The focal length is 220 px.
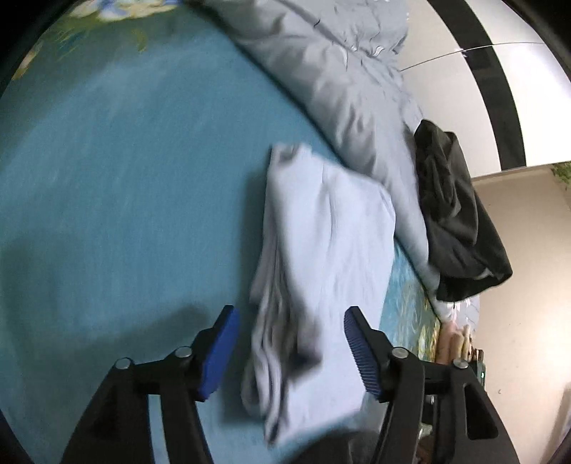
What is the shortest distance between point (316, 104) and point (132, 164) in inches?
8.04

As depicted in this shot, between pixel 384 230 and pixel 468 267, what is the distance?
0.956 feet

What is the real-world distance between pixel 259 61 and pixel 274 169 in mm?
157

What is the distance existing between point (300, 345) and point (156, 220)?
0.125 meters

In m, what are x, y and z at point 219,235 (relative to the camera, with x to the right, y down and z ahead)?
(-0.048, -0.009, 0.149)

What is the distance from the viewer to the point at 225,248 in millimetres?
151

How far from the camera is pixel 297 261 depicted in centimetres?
15.0

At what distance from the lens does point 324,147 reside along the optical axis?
0.814 ft

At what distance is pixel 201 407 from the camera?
0.380 ft

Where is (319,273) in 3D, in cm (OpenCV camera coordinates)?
(2.3, 1.8, 16.1)

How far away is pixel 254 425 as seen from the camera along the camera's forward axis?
0.456ft

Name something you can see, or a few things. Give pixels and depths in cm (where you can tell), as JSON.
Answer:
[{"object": "grey quilt", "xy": [339, 82], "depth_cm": 20.3}, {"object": "teal bedspread", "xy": [125, 178], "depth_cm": 10.7}, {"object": "folded pale blue garment", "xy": [321, 271], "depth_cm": 16.2}, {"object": "dark garment", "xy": [457, 213]}]

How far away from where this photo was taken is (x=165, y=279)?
0.120 m

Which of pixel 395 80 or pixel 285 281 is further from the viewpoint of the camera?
pixel 395 80

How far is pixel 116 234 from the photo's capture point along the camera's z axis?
0.102m

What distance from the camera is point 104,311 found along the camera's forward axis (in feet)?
0.296

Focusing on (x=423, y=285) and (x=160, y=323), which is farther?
(x=423, y=285)

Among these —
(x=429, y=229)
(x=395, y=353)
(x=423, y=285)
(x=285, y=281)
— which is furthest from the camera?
(x=423, y=285)
